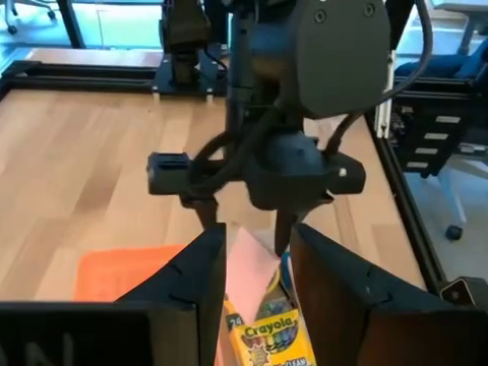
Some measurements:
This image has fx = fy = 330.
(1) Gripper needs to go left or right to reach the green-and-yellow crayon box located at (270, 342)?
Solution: right
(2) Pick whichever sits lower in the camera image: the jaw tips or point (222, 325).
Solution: In the camera image, point (222, 325) appears lower than the jaw tips.
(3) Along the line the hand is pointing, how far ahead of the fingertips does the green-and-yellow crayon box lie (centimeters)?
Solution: 15.0 cm or so.
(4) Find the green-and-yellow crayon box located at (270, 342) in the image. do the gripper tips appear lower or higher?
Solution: In the image, the gripper tips appear higher than the green-and-yellow crayon box located at (270, 342).
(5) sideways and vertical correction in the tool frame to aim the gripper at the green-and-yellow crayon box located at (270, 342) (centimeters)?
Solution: It's 3.1 cm right and 19.4 cm down in the gripper's frame.
